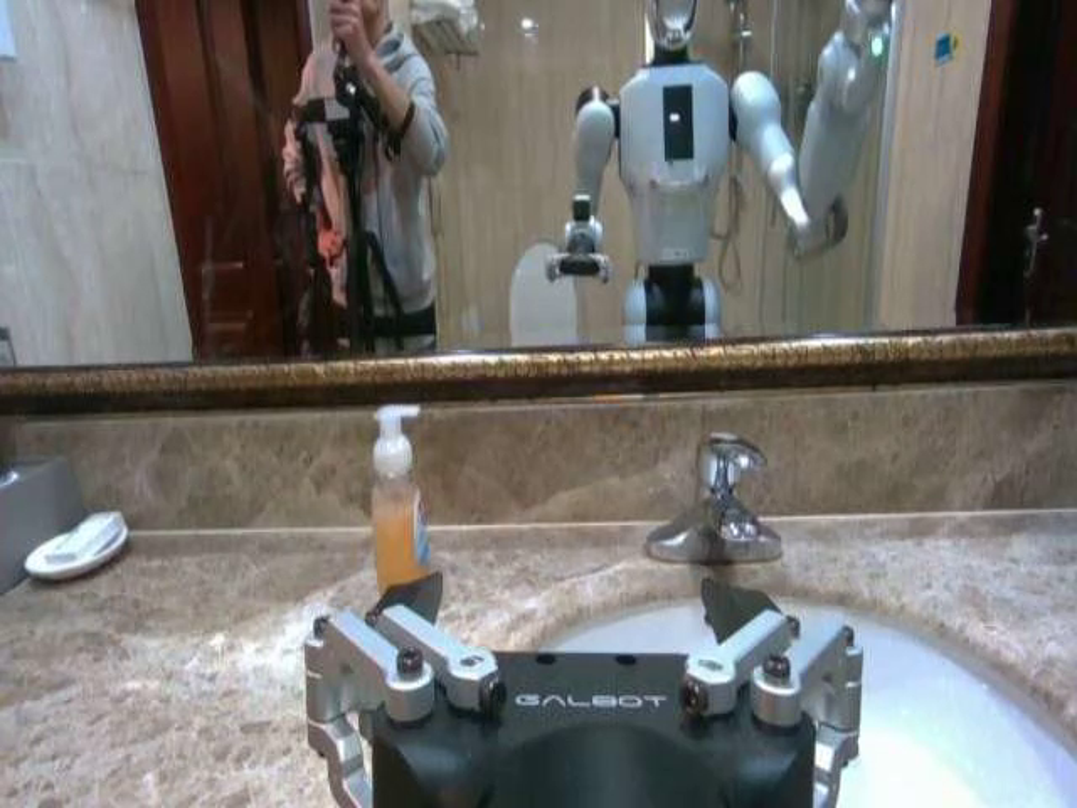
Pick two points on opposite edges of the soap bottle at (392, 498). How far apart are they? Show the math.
Real size ≈ 4.4 cm
Opposite edges: (373, 500), (420, 497)
Apparent size = √((420 − 373)² + (500 − 497)²) = 47 px
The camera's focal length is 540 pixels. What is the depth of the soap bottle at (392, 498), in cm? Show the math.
Distance = focal length × real size / apparent size = 540 × 4.4 / 47 = 50.6 cm
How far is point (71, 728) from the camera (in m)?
0.403
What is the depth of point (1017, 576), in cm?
48.8
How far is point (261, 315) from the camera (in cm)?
172.8
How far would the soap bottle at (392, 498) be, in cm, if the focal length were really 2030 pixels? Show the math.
Distance = focal length × real size / apparent size = 2030 × 4.4 / 47 = 190.0 cm
